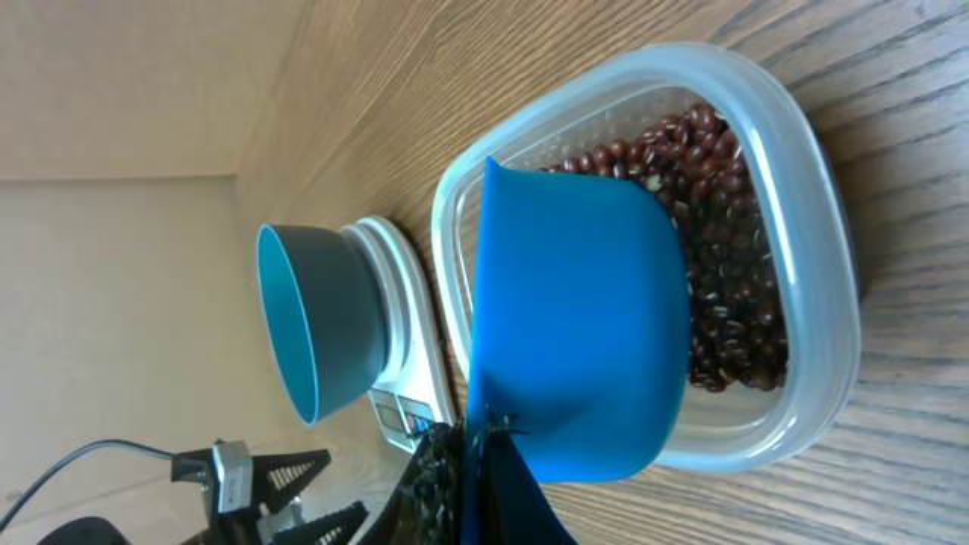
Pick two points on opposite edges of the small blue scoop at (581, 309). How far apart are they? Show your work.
Physical size ≈ 7.6 cm
Edges: (572, 481), (589, 177)
Size in the image = sqrt((589 - 572)^2 + (481 - 177)^2) = 304 px
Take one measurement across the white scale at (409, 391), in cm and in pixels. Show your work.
Physical size ≈ 18.9 cm
Edges: (375, 217), (417, 432)
Size in the image = sqrt((417 - 375)^2 + (432 - 217)^2) = 219 px
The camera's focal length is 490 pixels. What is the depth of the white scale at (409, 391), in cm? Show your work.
Distance = focal length * physical size / size in the image = 490 * 18.9 / 219 = 42.3 cm
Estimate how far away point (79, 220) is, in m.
0.958
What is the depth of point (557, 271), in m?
0.112
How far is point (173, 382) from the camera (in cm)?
102.7
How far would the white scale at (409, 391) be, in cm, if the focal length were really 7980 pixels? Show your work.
Distance = focal length * physical size / size in the image = 7980 * 18.9 / 219 = 688.7 cm
